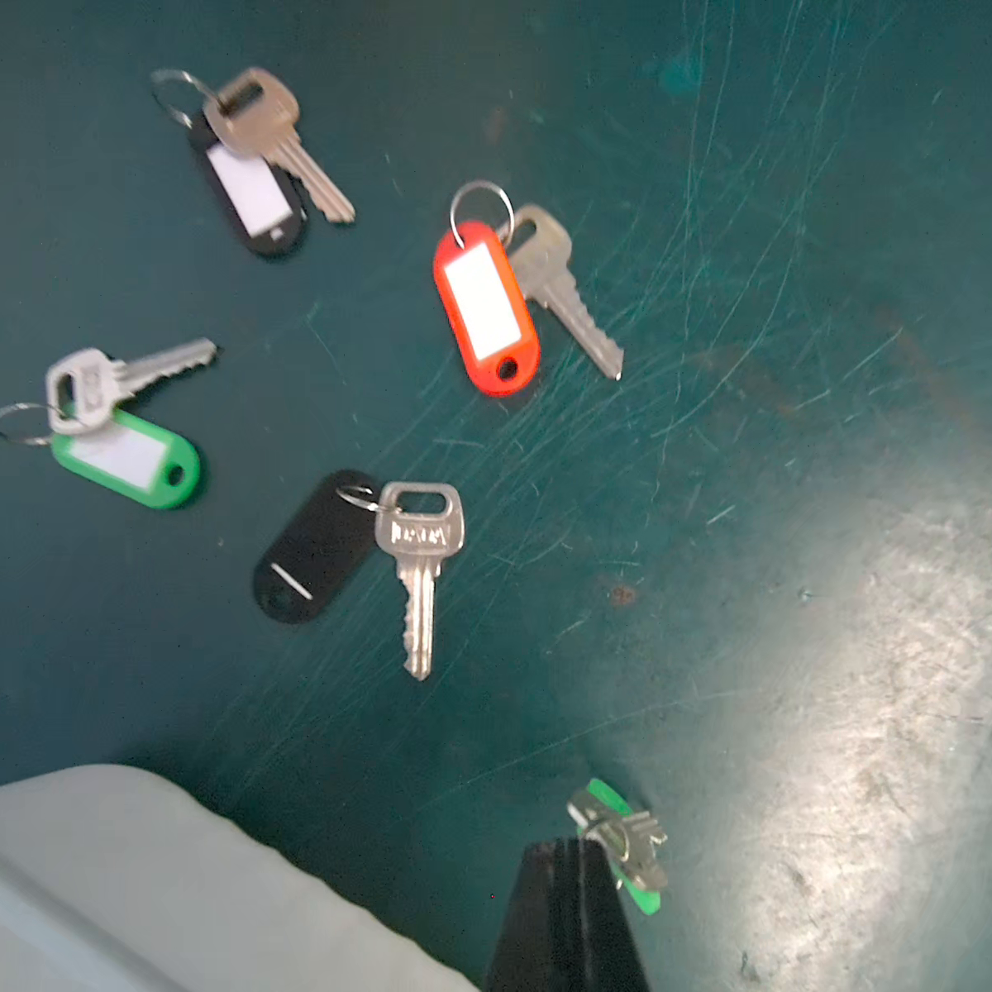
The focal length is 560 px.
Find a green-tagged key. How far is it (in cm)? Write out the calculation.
Position in the image: (131, 456)
Endpoints: (83, 434), (196, 485)
Apparent size = √((196 - 83)² + (485 - 434)²) = 124 px
True size ≈ 3.9 cm
Distance = focal length × true size / apparent size = 560 × 3.9 / 124 = 17.6 cm
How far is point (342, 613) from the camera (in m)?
0.162
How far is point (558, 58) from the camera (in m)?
0.160
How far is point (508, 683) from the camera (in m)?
0.158
